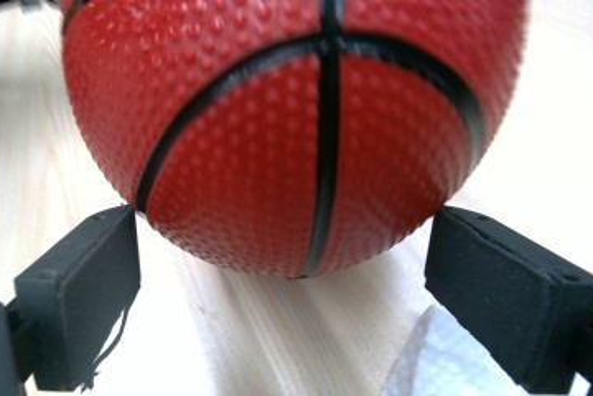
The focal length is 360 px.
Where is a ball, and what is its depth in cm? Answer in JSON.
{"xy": [290, 119], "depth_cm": 5.6}
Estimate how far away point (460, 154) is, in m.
0.07
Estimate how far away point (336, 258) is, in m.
0.08
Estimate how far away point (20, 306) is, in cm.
6.2
